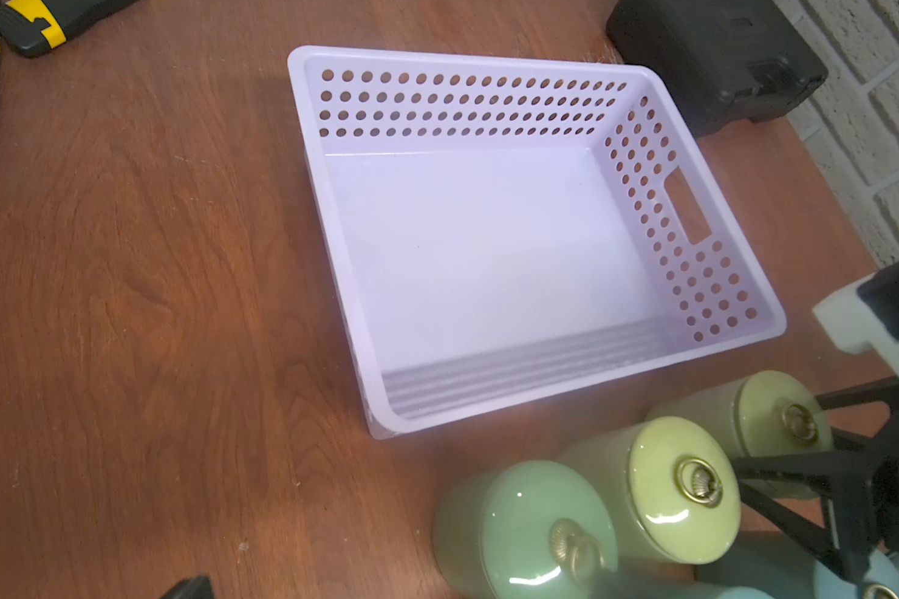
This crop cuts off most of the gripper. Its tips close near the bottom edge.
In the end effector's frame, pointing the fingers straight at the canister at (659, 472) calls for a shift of 14.3 centimeters to the right and 7.2 centimeters down.
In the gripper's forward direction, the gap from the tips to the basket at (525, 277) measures 29.1 centimeters.
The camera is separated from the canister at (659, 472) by 23.0 centimeters.
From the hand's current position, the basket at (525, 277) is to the right.
